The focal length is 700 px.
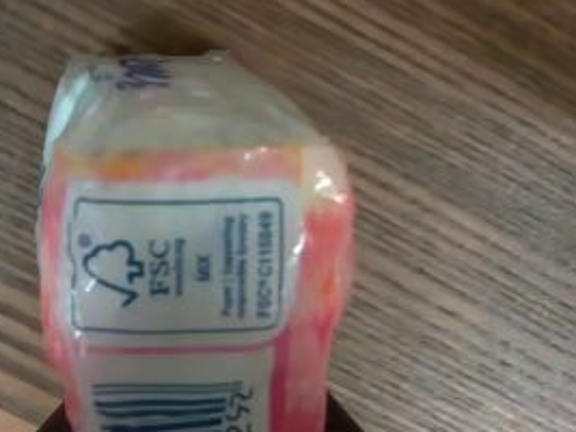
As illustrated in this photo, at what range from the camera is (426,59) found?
0.104 meters

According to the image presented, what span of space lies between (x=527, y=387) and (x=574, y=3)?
0.062 meters

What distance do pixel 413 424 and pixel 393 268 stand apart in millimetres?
29

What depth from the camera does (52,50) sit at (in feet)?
0.329

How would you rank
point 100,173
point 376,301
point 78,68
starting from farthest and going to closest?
point 376,301 → point 78,68 → point 100,173

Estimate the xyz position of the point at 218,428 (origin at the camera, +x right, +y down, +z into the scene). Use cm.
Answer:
(-0.6, 1.9, 6.4)

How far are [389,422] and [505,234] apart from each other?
3.8cm

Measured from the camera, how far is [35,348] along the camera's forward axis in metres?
0.118

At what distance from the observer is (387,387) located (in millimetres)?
123

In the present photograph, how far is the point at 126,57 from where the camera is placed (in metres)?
0.100

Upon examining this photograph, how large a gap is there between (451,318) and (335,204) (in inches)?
2.52

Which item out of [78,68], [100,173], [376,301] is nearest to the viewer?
[100,173]

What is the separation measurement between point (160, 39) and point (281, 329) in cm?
5.6

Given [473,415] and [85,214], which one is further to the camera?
[473,415]

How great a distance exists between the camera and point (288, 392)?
0.214ft

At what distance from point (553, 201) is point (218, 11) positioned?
59mm

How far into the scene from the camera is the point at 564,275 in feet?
0.384

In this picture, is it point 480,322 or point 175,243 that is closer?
point 175,243

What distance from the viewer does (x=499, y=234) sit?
0.114 meters

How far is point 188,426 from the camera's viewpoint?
6.3cm

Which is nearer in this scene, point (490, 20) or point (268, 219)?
point (268, 219)

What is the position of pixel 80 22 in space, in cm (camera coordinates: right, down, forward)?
(-3.1, -2.9, 9.9)

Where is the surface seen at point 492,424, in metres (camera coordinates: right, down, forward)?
(0.034, 0.035, 0.126)
